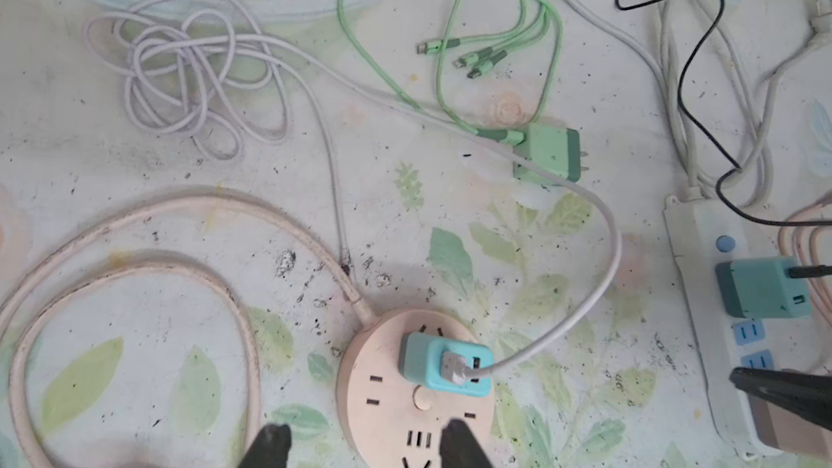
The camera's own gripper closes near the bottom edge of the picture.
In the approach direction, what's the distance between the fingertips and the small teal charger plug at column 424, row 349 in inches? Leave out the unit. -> 5
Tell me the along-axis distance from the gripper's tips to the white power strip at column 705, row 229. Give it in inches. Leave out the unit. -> 10
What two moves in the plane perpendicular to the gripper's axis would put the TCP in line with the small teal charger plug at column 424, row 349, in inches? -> right 1; down 4
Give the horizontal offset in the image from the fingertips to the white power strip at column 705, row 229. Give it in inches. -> right 11
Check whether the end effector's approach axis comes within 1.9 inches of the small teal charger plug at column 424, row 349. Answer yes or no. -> No
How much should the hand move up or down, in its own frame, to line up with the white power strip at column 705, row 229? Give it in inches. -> down 4
